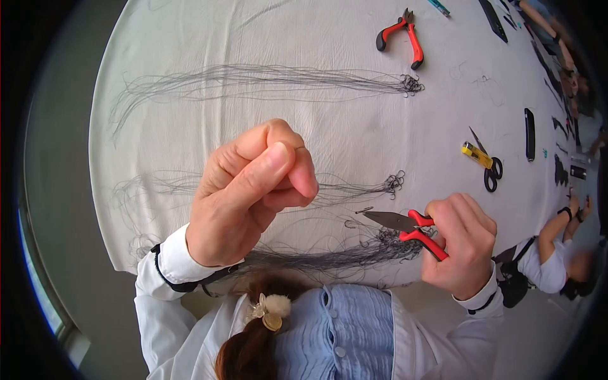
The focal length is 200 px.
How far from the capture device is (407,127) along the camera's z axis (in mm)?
224

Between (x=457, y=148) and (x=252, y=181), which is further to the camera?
(x=457, y=148)

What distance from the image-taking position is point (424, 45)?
19.7 centimetres

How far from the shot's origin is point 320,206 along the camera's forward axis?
0.775ft

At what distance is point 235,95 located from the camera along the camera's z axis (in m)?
0.195

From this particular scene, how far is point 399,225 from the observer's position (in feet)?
0.451

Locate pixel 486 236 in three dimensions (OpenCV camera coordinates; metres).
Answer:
(0.132, 0.035, 0.105)

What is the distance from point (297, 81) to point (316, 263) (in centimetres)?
23.3

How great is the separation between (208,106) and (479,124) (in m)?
0.416

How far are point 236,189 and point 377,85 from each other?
21.0cm

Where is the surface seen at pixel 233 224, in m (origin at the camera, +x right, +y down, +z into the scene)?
(-0.044, 0.017, 0.095)

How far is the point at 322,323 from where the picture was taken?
16.7 cm

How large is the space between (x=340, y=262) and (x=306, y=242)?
0.057m

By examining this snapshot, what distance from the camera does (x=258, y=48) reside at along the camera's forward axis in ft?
0.599

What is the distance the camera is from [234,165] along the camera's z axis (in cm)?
9.8

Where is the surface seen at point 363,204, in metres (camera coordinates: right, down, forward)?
(0.058, 0.015, 0.240)

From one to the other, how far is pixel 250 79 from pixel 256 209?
0.160 m

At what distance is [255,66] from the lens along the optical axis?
188mm

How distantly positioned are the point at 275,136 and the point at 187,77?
209mm
